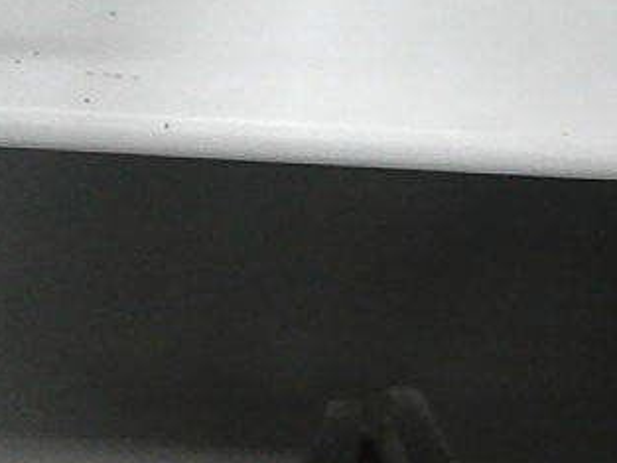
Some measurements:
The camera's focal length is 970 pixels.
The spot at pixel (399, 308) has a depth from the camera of 107.1 centimetres.
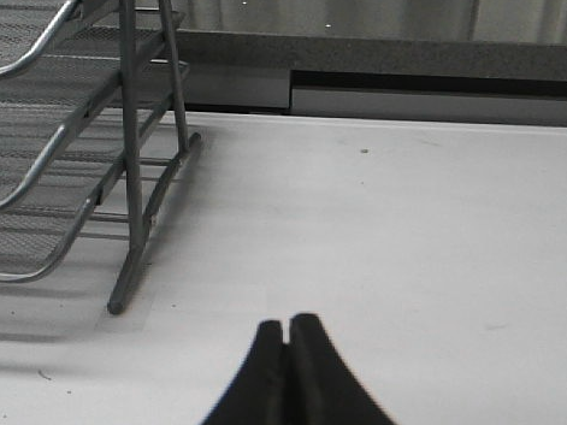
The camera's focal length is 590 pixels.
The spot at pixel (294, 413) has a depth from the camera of 8.8 centimetres.
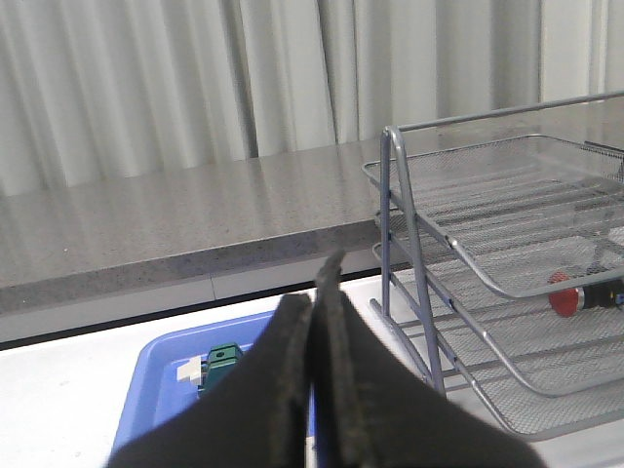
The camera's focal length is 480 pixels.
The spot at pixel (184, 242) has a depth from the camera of 73.0 centimetres.
